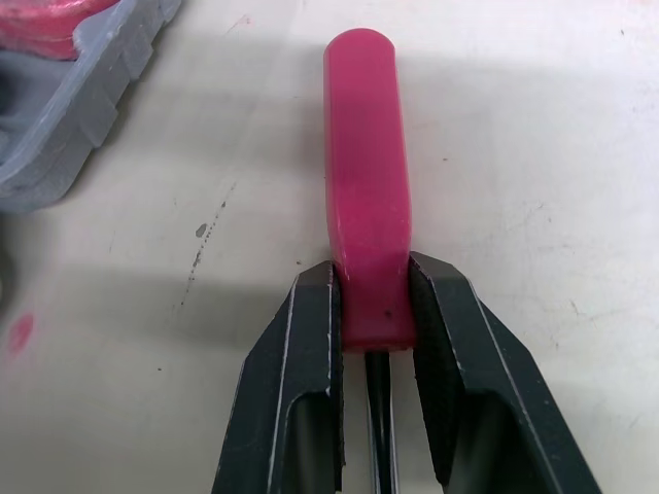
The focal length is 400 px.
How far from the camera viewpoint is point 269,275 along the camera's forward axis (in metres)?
0.108

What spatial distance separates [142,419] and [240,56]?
0.114 m

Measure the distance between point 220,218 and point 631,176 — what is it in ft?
0.397

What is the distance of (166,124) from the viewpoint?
125 mm

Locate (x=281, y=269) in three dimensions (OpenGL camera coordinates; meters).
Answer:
(-0.012, -0.007, -0.108)

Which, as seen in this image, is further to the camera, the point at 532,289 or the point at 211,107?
the point at 211,107

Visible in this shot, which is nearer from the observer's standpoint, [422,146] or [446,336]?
[446,336]

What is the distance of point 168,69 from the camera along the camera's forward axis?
0.133 metres

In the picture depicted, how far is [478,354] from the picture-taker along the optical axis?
6.2 cm

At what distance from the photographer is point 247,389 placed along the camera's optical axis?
6.0 centimetres

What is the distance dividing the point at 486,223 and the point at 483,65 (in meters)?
0.060

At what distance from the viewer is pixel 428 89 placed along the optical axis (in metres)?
0.131

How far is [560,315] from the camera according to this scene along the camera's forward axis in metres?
0.102

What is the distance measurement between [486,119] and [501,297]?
0.058 meters

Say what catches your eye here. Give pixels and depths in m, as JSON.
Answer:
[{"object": "pale wooden table", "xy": [535, 205], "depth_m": 0.114}, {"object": "pink plastic-handled screwdriver", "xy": [361, 185], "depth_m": 0.095}]

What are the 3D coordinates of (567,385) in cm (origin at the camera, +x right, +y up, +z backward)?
(5.8, -3.4, -9.5)

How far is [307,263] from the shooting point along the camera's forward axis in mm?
108
